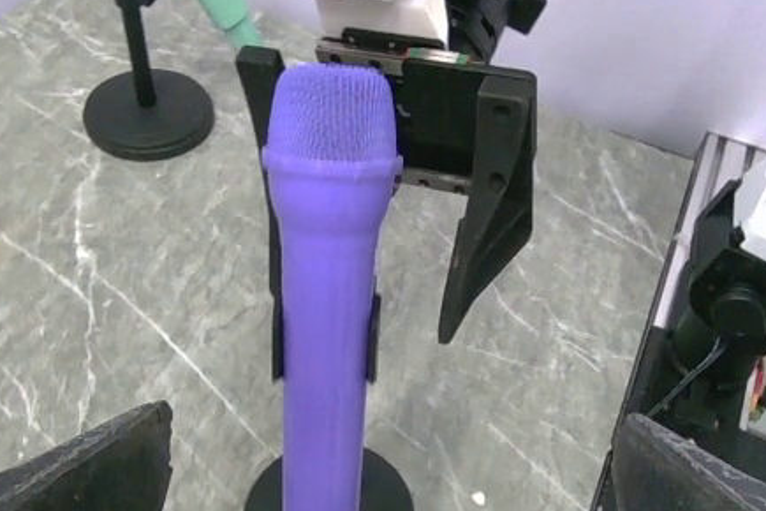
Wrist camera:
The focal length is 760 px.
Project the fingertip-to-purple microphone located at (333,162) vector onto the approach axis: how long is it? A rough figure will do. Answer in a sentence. The purple microphone is 122 millimetres ahead.
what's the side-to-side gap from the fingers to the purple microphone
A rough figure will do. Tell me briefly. Just about 25 millimetres to the left.
